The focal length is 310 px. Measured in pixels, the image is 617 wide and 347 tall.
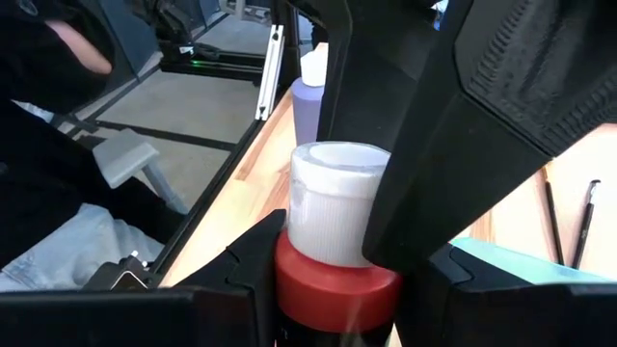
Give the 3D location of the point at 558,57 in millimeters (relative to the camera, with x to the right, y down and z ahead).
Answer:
(41, -19, 51)

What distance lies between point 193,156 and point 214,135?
19.8cm

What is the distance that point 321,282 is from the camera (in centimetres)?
6.8

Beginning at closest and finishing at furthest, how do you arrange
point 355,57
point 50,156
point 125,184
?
point 355,57 → point 50,156 → point 125,184

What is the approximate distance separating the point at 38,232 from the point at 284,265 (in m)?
0.616

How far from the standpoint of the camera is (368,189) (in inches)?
2.44

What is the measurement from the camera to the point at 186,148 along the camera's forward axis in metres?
1.781

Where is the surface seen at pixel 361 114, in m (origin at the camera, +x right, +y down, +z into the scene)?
(0.016, -0.017, 0.094)

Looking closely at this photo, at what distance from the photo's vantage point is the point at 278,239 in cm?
8.2

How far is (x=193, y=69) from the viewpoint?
0.621m

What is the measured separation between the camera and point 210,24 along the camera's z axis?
3.072m

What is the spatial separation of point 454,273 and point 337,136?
0.155 ft

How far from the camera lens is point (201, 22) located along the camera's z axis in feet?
9.864

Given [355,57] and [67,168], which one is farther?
[67,168]

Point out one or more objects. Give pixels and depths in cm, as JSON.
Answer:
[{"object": "red bottle", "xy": [335, 288], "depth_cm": 6.7}]

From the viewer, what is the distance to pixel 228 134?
185.3 cm

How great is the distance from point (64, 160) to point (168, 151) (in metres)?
1.259
